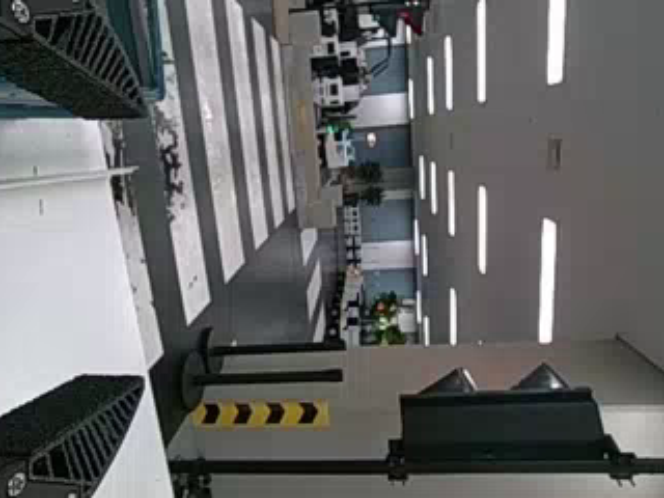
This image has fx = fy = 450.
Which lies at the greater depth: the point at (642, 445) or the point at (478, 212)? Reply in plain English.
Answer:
Between the point at (478, 212) and the point at (642, 445), the one that lies farther from the camera is the point at (478, 212).
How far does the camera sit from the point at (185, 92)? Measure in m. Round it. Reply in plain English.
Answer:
The camera depth at the point at (185, 92) is 2.7 m.
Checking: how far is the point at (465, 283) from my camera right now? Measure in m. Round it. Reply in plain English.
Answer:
Seen from the camera, the point at (465, 283) lies at a depth of 7.7 m.
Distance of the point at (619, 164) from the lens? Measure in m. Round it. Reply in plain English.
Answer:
The camera sees the point at (619, 164) at a depth of 2.9 m.
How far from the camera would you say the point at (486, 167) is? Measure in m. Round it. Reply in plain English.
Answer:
In camera coordinates, the point at (486, 167) has a depth of 6.1 m.
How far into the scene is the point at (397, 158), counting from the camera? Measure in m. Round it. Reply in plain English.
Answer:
The distance between the lens and the point at (397, 158) is 11.5 m.
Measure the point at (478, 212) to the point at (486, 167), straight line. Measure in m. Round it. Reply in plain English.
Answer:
Measured in 3D, the distance from the point at (478, 212) to the point at (486, 167) is 0.8 m.
